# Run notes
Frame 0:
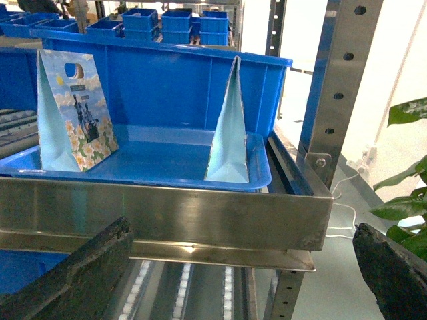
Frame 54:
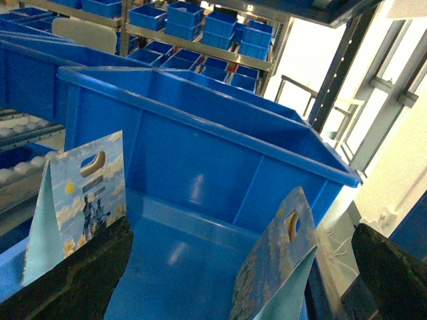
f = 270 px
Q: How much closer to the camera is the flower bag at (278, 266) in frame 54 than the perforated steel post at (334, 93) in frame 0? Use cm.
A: 12.5cm
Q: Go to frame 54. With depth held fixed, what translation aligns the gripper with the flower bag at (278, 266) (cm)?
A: right: 4.3cm; down: 13.0cm
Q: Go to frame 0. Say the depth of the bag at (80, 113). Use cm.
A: 36.5cm
